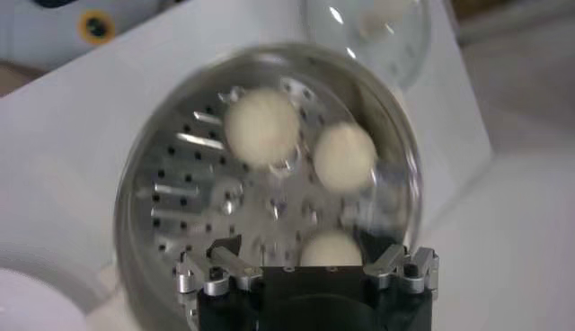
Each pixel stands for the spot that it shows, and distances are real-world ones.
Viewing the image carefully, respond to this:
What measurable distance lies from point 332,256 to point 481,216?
1.497 ft

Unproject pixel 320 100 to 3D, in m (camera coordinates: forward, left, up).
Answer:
(0.330, -0.034, 0.079)

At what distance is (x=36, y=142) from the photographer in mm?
349

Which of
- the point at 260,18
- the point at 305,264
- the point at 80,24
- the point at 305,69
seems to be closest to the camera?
the point at 305,69

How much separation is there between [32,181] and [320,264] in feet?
1.165

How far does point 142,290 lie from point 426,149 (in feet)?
1.917

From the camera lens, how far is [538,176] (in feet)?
2.061

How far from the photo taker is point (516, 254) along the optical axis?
521 millimetres

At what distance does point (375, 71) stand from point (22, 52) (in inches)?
33.53

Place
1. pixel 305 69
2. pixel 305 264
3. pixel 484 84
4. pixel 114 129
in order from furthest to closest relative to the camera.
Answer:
1. pixel 484 84
2. pixel 114 129
3. pixel 305 264
4. pixel 305 69

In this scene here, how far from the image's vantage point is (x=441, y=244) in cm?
61.6

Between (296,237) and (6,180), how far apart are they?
344mm

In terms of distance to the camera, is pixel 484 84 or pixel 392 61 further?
pixel 484 84

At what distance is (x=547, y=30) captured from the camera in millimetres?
1088

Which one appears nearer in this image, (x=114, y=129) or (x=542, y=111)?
(x=114, y=129)

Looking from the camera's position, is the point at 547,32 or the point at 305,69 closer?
the point at 305,69

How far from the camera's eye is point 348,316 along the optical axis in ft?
0.422

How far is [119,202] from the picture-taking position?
0.219 m

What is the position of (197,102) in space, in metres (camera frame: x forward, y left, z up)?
(0.275, 0.086, 0.063)

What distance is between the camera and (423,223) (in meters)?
0.651

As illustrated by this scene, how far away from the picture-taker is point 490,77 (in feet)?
3.423

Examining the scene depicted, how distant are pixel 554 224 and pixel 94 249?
2.468ft

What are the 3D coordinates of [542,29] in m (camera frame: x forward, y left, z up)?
(1.091, -0.938, 0.526)
